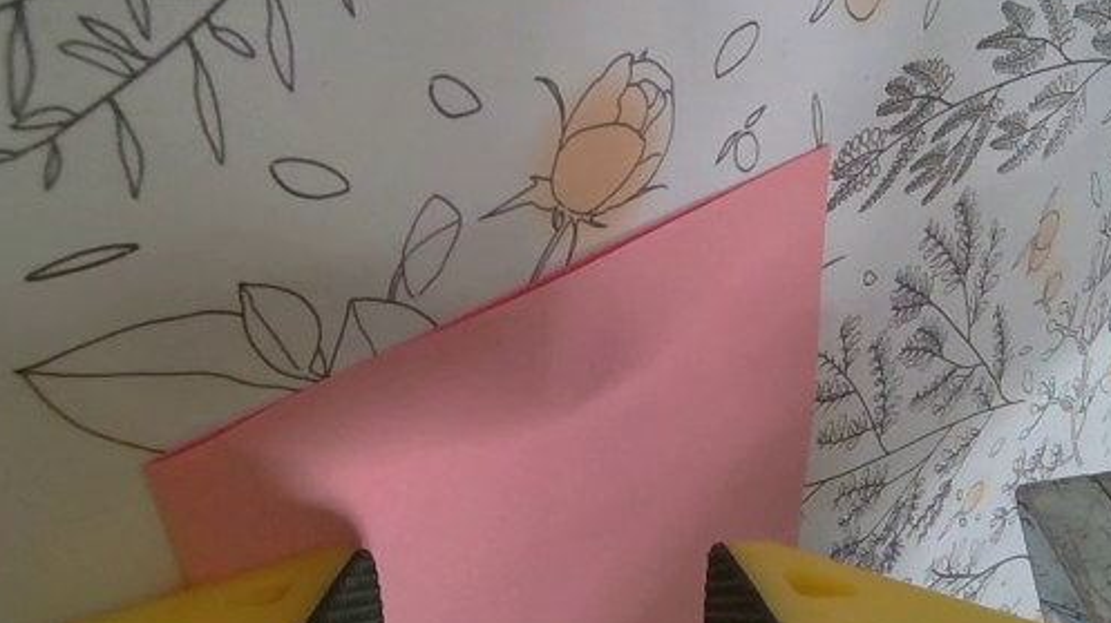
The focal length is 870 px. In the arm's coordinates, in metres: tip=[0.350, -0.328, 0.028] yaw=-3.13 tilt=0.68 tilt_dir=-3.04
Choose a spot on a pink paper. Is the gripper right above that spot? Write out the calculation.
Pink paper: at (542, 463)
Going straight down, the gripper lands at: (478, 528)
Offset right in the image ≈ 0.009 m
Offset up in the image ≈ 0.005 m
Image right, in the arm's axes = (cos(yaw), sin(yaw)) = (cos(-3.13), sin(-3.13)) = (-1.000, -0.012)
Image up, in the arm's axes = (-sin(yaw), cos(yaw)) = (0.012, -1.000)
Move = offset right · image right + offset up · image up = 0.009 · (-1.000, -0.012) + 0.005 · (0.012, -1.000) = (-0.009, -0.005) m
Goal = tip + move = (0.350, -0.328) + (-0.009, -0.005) = (0.341, -0.333) m
Distance to move = √((-0.009)² + (-0.005)²) = 0.010 m
Lined up (within 0.02 m)? 0.010 < 0.02, so yes
